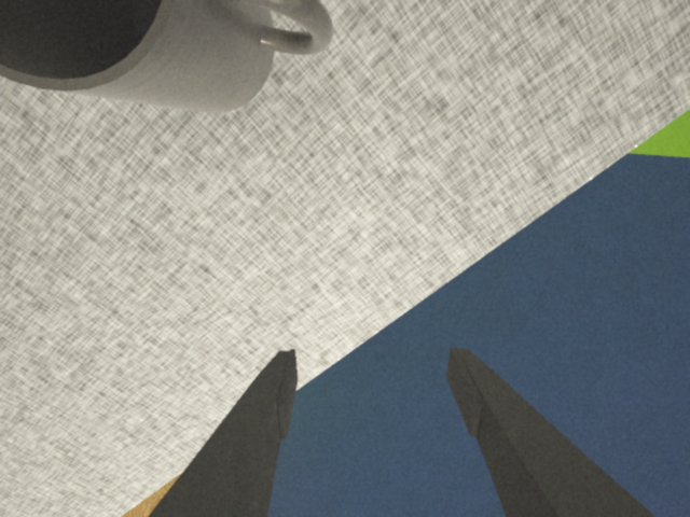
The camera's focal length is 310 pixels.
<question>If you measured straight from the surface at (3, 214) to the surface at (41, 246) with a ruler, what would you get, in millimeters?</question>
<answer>~29 millimetres</answer>
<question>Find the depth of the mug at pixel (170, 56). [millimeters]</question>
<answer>~96 millimetres</answer>
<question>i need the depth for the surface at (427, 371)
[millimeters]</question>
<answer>~608 millimetres</answer>
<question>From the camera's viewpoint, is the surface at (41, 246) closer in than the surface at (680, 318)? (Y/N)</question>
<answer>Y</answer>
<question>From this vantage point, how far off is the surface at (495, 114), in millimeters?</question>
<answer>~198 millimetres</answer>
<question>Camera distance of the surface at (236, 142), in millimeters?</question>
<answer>~203 millimetres</answer>
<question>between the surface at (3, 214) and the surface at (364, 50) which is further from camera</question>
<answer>the surface at (3, 214)</answer>
